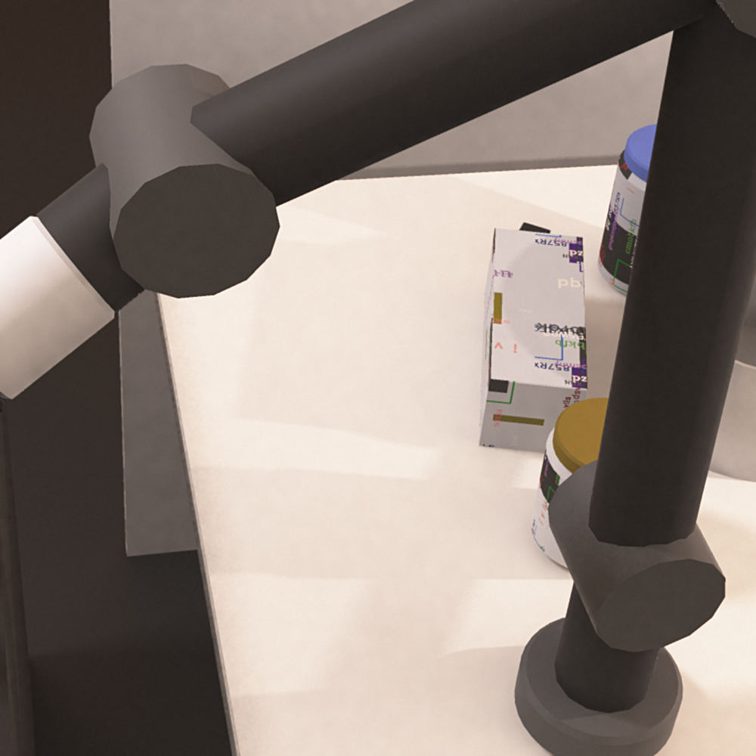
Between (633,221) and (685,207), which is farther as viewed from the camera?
(633,221)

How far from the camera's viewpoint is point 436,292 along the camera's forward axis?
1501mm

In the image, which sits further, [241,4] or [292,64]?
[241,4]

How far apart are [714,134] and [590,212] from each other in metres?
0.79

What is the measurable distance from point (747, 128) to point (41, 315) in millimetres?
359

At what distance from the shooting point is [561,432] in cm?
122.3

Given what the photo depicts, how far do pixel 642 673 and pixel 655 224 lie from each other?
35.7 centimetres

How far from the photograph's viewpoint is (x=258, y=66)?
1693 mm

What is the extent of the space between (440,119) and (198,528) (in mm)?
533

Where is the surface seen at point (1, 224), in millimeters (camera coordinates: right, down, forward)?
(-574, -234, 2608)

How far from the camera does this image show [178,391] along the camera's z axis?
1379mm

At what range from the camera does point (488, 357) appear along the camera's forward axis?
1.35 metres

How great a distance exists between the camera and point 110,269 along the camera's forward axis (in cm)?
86.1

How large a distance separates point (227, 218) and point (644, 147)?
2.218 feet

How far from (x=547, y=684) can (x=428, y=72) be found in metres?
0.49

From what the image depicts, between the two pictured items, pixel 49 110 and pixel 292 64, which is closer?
pixel 292 64

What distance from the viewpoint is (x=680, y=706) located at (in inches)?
44.97

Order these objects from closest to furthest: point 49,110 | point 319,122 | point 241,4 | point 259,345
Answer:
point 319,122 < point 259,345 < point 241,4 < point 49,110

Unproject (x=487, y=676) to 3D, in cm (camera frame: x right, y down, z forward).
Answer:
(7.6, 20.8, 118.8)

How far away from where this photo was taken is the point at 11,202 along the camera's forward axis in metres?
2.65

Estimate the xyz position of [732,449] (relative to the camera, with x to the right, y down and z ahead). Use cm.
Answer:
(27.7, 5.6, 133.6)

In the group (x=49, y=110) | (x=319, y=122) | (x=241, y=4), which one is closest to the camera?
(x=319, y=122)

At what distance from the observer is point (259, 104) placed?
0.84 m
